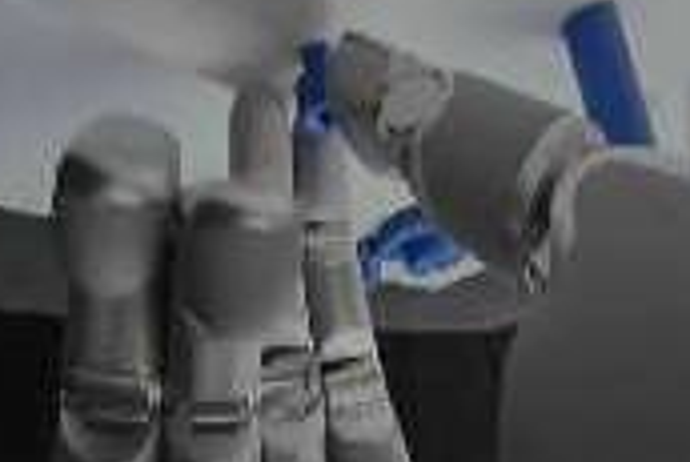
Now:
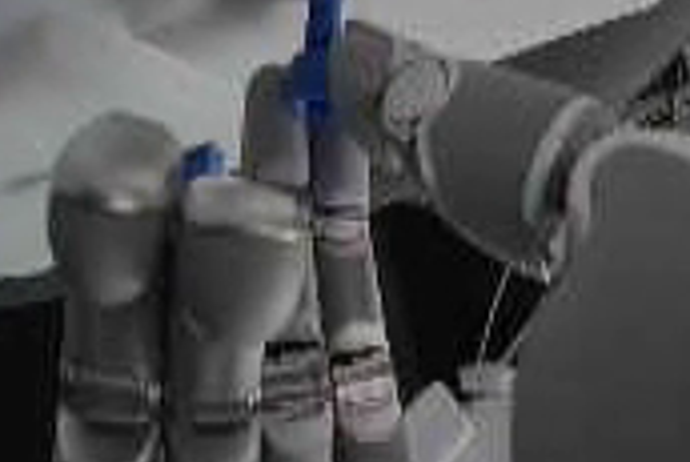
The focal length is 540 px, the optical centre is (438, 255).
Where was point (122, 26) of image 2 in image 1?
[681, 105]
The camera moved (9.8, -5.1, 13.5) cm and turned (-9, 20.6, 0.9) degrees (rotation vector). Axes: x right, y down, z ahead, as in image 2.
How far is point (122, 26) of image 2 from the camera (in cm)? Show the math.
Match in image 1: (681, 105)
Lens distortion: too large to triangulate
Depth: about 10.8 cm
